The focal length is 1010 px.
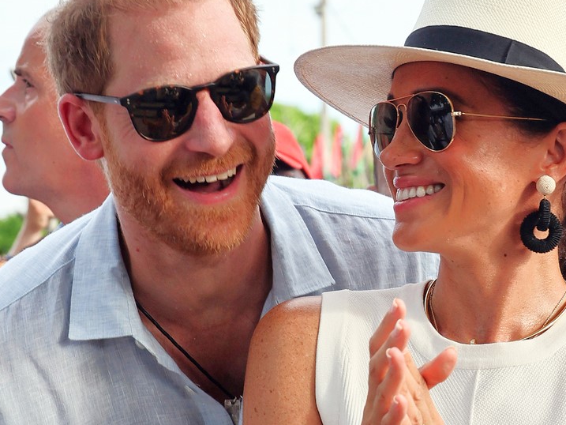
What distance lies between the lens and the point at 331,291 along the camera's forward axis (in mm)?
2894

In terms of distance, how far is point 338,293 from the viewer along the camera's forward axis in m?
2.85

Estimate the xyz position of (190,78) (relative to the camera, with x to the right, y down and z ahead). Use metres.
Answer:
(-0.27, -0.39, 2.94)

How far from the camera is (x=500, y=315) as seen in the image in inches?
106

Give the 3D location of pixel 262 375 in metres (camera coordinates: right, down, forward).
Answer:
(-0.05, 0.43, 2.67)

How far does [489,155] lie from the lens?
101 inches

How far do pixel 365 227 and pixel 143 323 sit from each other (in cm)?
82

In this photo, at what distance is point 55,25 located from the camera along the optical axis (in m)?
3.34

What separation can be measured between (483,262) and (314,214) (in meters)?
0.94

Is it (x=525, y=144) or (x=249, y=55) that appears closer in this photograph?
(x=525, y=144)

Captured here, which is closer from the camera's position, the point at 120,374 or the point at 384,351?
the point at 384,351

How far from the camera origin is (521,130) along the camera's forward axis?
2609mm

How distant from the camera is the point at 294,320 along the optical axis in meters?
2.75

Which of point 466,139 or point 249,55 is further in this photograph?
point 249,55

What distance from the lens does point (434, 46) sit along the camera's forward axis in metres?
2.65

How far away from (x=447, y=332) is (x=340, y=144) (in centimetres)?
2645

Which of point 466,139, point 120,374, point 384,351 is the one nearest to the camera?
point 384,351

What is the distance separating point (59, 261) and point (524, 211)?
1526 mm

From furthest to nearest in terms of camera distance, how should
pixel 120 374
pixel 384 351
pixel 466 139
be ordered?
pixel 120 374 > pixel 466 139 > pixel 384 351

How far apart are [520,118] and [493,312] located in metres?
0.53

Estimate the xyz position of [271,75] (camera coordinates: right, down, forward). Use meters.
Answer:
(-0.03, -0.42, 3.12)

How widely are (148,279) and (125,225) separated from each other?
0.18 m

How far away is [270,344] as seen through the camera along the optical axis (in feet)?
8.91
